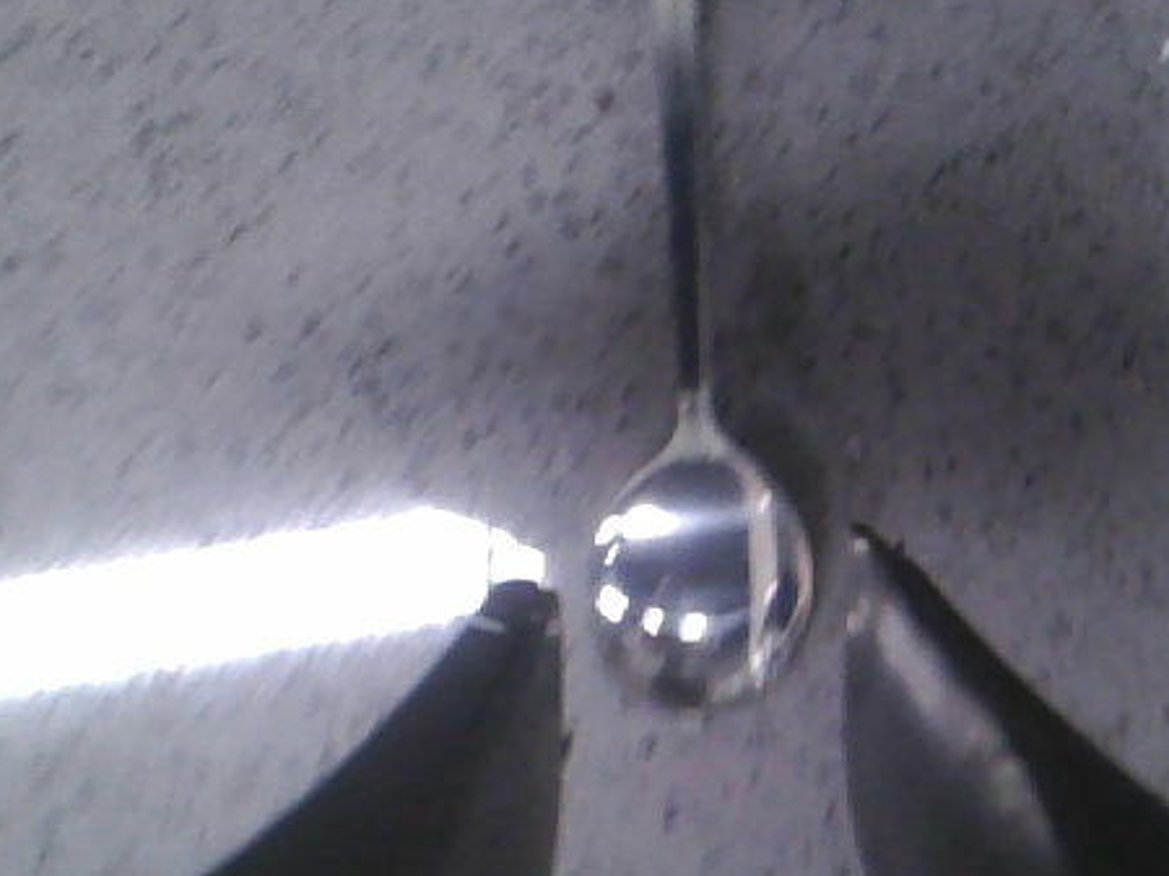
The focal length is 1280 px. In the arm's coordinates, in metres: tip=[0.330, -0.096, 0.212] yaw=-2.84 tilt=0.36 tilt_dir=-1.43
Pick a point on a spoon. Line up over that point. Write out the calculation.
Spoon: at (702, 541)
Where the gripper would land: (678, 505)
Error right in the picture ~ 0.004 m
Error up in the picture ~ -0.007 m
Picture right, in the arm's axes = (cos(yaw), sin(yaw)) = (cos(-2.84), sin(-2.84)) = (-0.955, -0.297)
Picture up, in the arm's axes = (-sin(yaw), cos(yaw)) = (0.297, -0.955)
Move = error right * picture right + error up * picture up = 0.004 * (-0.955, -0.297) + (-0.007) * (0.297, -0.955) = (-0.006, 0.005) m
New position = tip + move = (0.330, -0.096) + (-0.006, 0.005) = (0.324, -0.091) m
Distance to move = sqrt((-0.006)**2 + 0.005**2) = 0.008 m
Lined up before the move (within 0.02 m)? 0.008 < 0.02, so yes
